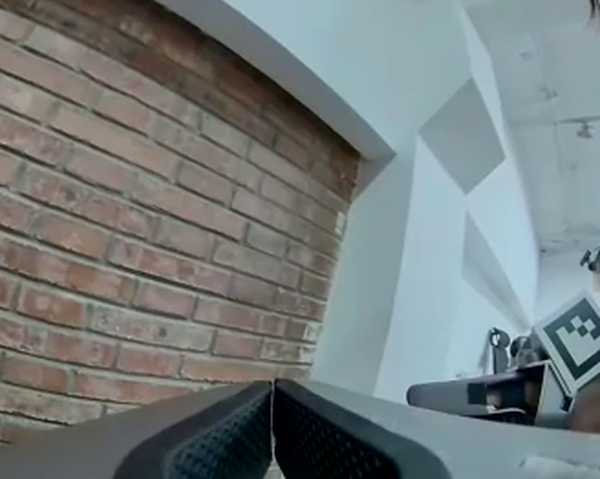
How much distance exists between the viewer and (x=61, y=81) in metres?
0.334

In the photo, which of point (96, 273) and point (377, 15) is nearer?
point (96, 273)

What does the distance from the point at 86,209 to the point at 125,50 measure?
316 millimetres

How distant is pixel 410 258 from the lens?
661mm

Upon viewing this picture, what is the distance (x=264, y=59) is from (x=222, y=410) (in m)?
0.623

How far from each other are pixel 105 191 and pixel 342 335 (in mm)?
612

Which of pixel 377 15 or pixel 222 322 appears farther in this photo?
pixel 377 15

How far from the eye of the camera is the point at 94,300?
38.2 centimetres

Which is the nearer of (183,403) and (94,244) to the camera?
(183,403)

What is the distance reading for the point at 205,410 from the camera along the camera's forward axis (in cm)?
7.7

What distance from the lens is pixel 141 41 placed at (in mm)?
422

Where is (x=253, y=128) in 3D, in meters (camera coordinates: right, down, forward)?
(-0.103, -0.253, 0.596)

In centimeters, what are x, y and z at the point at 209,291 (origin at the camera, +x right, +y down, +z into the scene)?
(-17.8, 10.4, 52.4)

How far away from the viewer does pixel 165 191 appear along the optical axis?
46.8 cm

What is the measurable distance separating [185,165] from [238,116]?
175 mm

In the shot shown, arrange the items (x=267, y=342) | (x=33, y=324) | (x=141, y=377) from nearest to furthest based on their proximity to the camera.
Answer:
(x=33, y=324), (x=141, y=377), (x=267, y=342)

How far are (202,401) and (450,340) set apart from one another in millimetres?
958

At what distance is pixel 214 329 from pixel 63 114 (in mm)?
491

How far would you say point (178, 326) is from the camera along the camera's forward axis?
48.0 cm

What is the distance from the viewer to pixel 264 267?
0.612 meters

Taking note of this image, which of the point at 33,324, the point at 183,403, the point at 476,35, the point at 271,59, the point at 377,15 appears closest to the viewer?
the point at 183,403

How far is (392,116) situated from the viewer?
2.383 ft

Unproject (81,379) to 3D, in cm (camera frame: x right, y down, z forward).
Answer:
(-36.5, 24.1, 35.6)
